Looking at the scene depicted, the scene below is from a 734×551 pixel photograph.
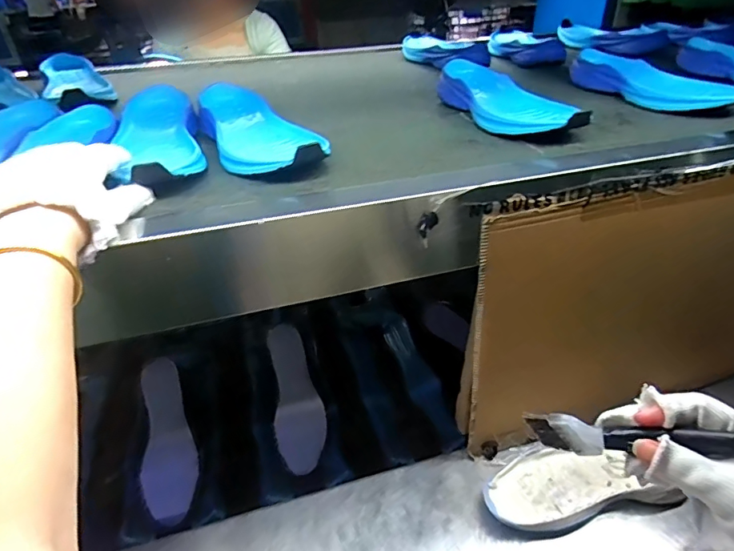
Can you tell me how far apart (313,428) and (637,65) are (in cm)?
73.4

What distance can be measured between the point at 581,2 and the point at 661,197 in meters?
1.007

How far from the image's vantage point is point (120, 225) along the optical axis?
0.399m

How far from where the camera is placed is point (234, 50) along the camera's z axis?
1476mm

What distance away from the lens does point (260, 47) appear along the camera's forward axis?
1394 millimetres

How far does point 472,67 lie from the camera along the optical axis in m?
0.715

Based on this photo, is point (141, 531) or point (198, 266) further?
point (198, 266)

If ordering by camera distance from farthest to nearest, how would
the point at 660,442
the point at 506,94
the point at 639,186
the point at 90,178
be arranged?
the point at 506,94
the point at 639,186
the point at 90,178
the point at 660,442

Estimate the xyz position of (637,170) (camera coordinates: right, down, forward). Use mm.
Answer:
(289, -112, 499)

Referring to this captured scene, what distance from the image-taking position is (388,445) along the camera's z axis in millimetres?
770

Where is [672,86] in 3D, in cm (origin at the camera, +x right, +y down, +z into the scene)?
(42.6, -26.3, 64.8)

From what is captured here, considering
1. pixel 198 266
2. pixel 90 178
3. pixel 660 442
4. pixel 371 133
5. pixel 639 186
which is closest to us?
pixel 660 442

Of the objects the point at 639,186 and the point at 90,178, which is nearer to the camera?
the point at 90,178

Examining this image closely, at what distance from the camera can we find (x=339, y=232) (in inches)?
34.72

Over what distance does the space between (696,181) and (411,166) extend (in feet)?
1.064

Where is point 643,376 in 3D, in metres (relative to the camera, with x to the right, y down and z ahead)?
(0.514, 0.188, 0.865)

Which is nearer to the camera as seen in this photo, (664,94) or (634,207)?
(634,207)

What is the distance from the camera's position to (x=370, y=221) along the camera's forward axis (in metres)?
0.842

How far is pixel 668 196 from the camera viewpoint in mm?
523

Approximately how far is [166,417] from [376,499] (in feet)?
1.135

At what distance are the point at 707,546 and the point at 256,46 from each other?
4.872 feet

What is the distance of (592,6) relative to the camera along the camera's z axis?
1.241m

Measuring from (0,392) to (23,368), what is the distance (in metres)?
0.015
